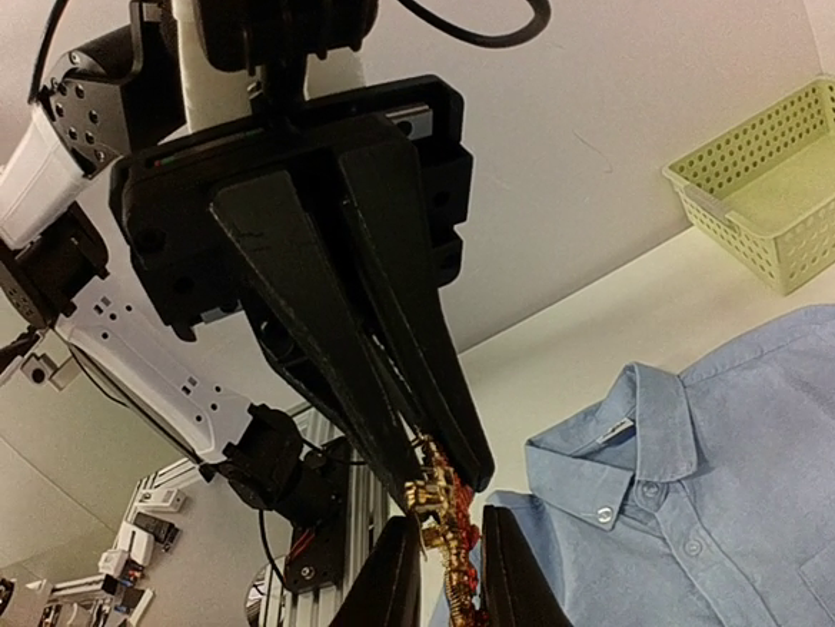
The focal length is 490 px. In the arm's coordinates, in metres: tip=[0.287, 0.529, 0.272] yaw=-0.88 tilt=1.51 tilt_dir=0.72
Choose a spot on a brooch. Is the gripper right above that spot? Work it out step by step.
Brooch: pixel (443, 510)
Spot straight below the gripper: (444, 535)
Error right in the image: about 0.008 m
Error up in the image: about -0.006 m (measured parallel to the ground, though from here the point appears above the landing spot)
Image right, in the arm's axes = (cos(yaw), sin(yaw)) = (cos(-0.88), sin(-0.88)) = (0.637, -0.771)
Image up, in the arm's axes = (-sin(yaw), cos(yaw)) = (0.771, 0.637)
Move = error right * image right + error up * image up = 0.008 * (0.637, -0.771) + (-0.006) * (0.771, 0.637) = (0.000, -0.010) m
Target = tip + move = (0.287, 0.529) + (0.000, -0.010) = (0.287, 0.519) m
Length of the move = sqrt(0.000^2 + (-0.010)^2) = 0.010 m
Lined up (within 0.02 m)? 0.010 < 0.02, so yes
